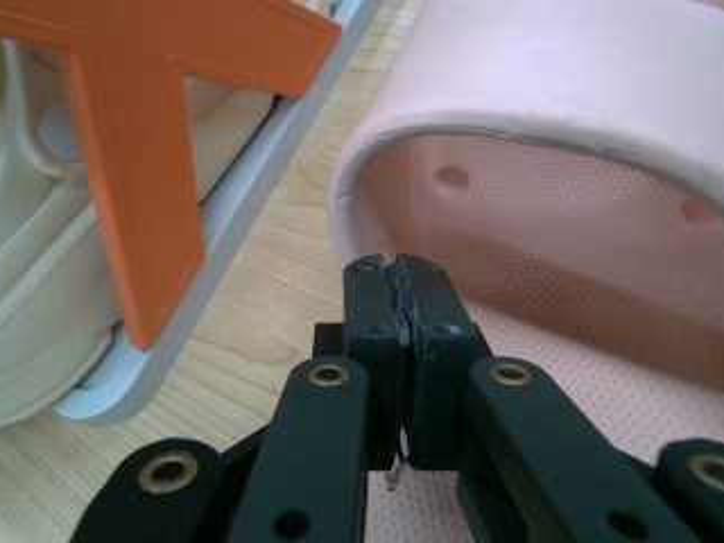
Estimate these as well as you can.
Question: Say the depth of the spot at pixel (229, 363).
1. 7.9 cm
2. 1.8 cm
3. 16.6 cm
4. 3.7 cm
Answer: 3

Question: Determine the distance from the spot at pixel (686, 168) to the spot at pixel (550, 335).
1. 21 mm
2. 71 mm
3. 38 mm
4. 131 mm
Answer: 2

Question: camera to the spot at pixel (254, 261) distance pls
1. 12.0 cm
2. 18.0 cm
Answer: 2

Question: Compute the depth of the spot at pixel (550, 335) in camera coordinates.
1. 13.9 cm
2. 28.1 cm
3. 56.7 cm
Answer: 1

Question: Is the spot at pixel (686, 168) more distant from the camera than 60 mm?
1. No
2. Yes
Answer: 2

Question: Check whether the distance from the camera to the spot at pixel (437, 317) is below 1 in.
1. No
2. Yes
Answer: 1

